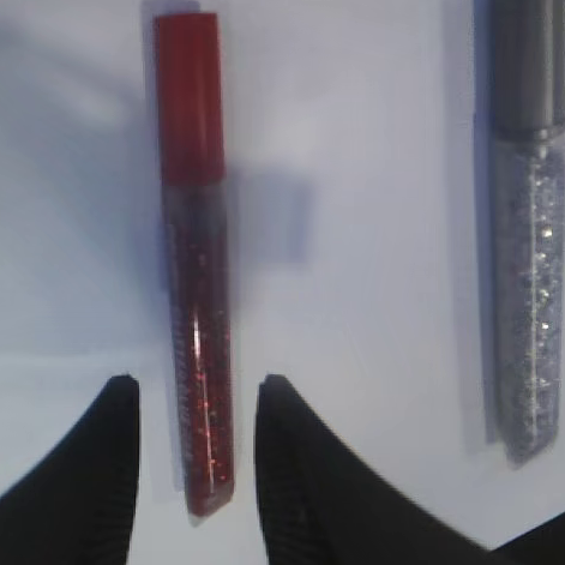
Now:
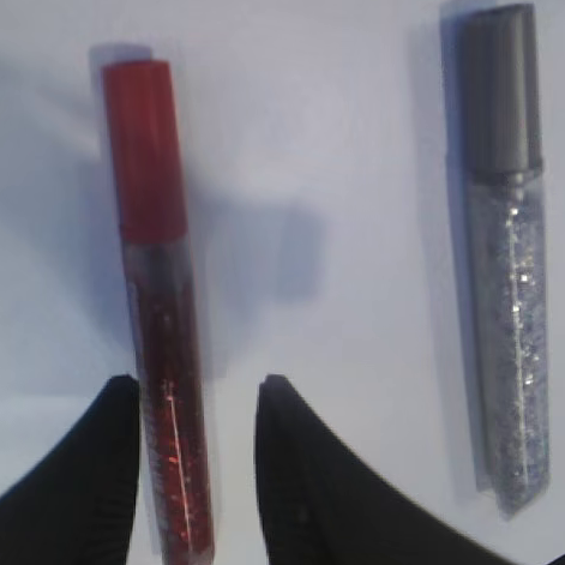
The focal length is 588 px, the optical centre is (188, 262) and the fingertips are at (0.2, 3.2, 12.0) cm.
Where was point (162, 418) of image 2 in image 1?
[193, 353]
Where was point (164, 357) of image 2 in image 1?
[197, 295]
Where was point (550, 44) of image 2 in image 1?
out of view
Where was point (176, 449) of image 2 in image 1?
[203, 384]
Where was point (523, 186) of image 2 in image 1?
[547, 142]
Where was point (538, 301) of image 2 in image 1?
[555, 255]
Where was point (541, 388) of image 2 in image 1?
[554, 339]
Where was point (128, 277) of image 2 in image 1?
[167, 219]
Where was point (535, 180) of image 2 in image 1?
[559, 136]
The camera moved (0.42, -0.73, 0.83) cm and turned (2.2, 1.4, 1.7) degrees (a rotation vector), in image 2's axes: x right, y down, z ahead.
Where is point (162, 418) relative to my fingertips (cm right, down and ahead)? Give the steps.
In image 1: (193, 353)
Lens distortion: small
Without the rotation = (193, 353) rotated by (-2.2, -1.4, -1.7) degrees = (182, 376)
Parallax in y = 376 - 418 = -42 px
Pixels from centre = 376 - 262 = 114 px
Depth = (focal length × move down - pixels from centre × move ahead) / parallax = (588 × (-0.73) - 114 × 0.83) / (-42) = (-429.24 - 94.62) / (-42) = -523.86 / (-42) = 12.5 cm
Right of the camera = (x - centre x) × depth / focal length = (162 - 188) × 12.5 / 588 = -0.6 cm
Down from the camera = (y - centre y) × depth / focal length = (418 - 262) × 12.5 / 588 = 3.3 cm
Offset = (right, down, depth) - fingertips = (-0.6, 3.3, 12.5) - (0.2, 3.2, 12.0) = (-0.8, 0.1, 0.5) cm
Between the fingers? yes
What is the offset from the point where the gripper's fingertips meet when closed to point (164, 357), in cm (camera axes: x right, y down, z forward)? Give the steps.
In image 1: (197, 295)
Lens distortion: small
Without the rotation = (197, 295) rotated by (-2.2, -1.4, -1.7) degrees = (184, 318)
Parallax in y = 318 - 357 = -39 px
Pixels from centre = 318 - 262 = 56 px
Depth = (focal length × move down - pixels from centre × move ahead) / parallax = (588 × (-0.73) - 56 × 0.83) / (-39) = (-429.24 - 46.48) / (-39) = -475.72 / (-39) = 12.2 cm
Right of the camera = (x - centre x) × depth / focal length = (164 - 188) × 12.2 / 588 = -0.5 cm
Down from the camera = (y - centre y) × depth / focal length = (357 - 262) × 12.2 / 588 = 2.0 cm
Offset = (right, down, depth) - fingertips = (-0.5, 2.0, 12.2) - (0.2, 3.2, 12.0) = (-0.7, -1.2, 0.2) cm
Between the fingers? maybe
